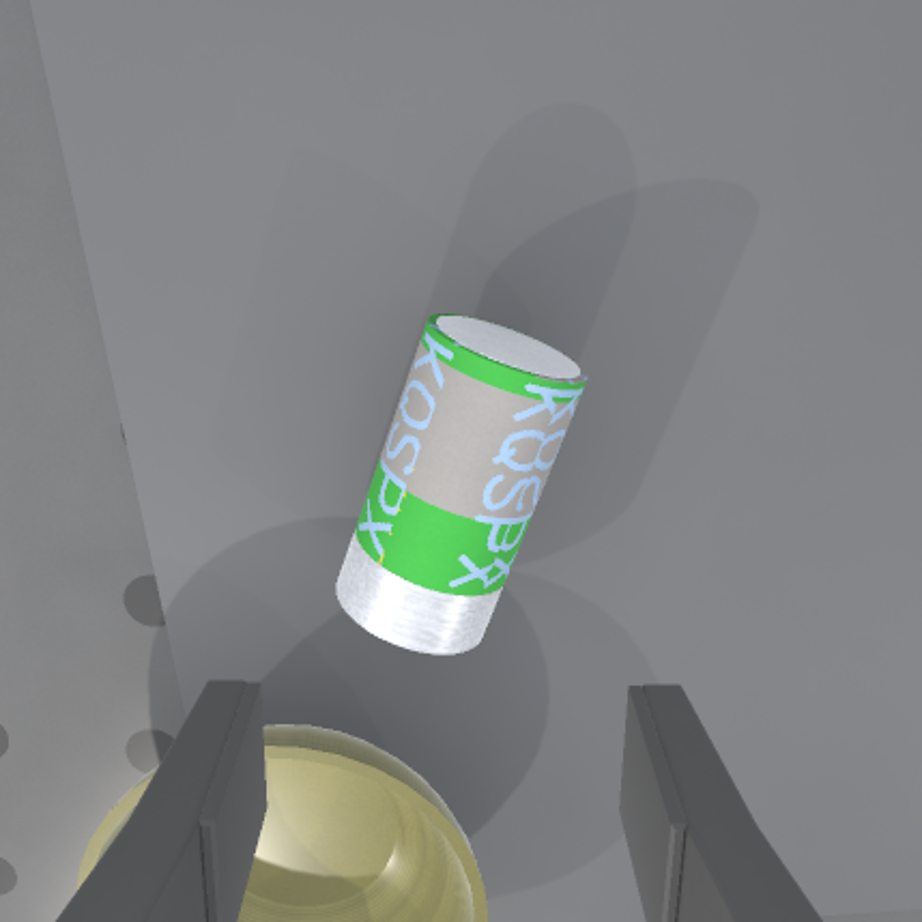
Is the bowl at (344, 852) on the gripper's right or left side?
left

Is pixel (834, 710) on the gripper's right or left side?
right

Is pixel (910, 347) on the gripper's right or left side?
right

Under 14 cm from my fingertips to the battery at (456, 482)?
yes

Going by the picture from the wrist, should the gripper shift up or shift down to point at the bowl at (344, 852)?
down

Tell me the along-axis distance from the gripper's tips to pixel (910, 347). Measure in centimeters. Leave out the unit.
10.4

